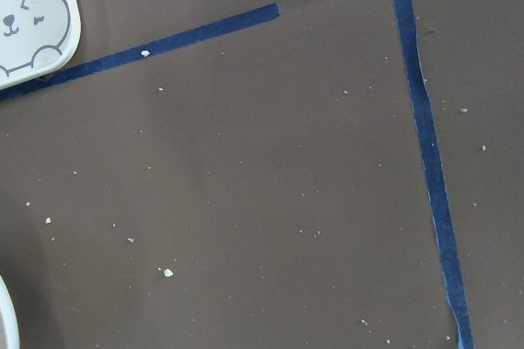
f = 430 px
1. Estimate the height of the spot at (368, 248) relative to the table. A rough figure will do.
0 cm
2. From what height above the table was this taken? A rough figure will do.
27 cm
